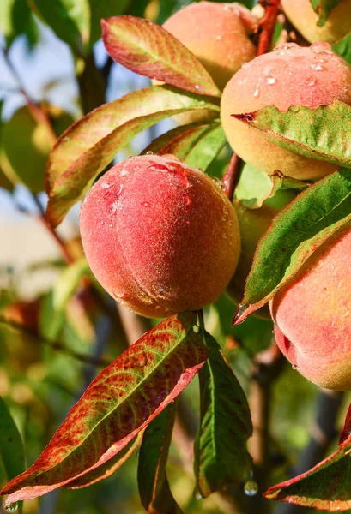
- Teleop here, how wide is the ripe peach at column 160, row 236 so I can set the jaws? Answer in centimetres. Format: JSON
- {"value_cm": 6.8}
- I need to know which of the red-tinged leaf at column 107, row 140 and the ripe peach at column 160, row 236 is farther from the camera. Format: JSON
- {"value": "red-tinged leaf"}
